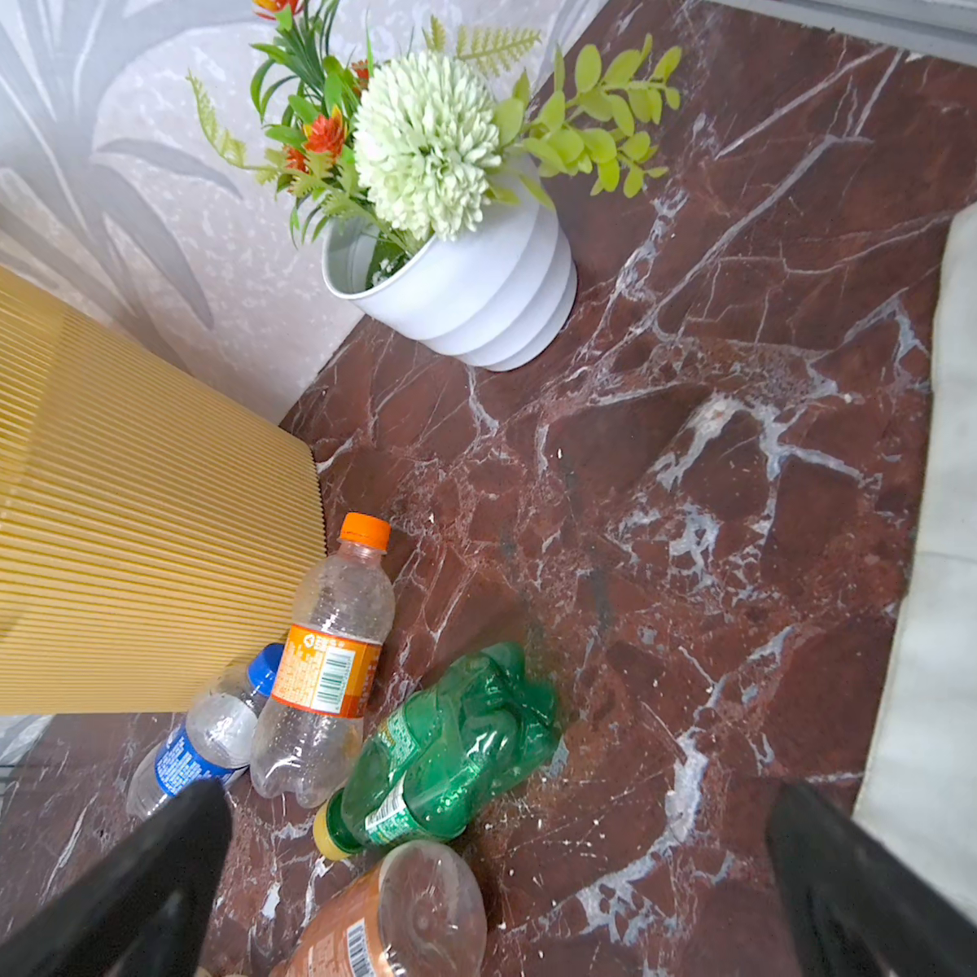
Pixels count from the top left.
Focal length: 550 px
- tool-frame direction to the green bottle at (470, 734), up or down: down
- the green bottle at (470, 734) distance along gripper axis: 11 cm
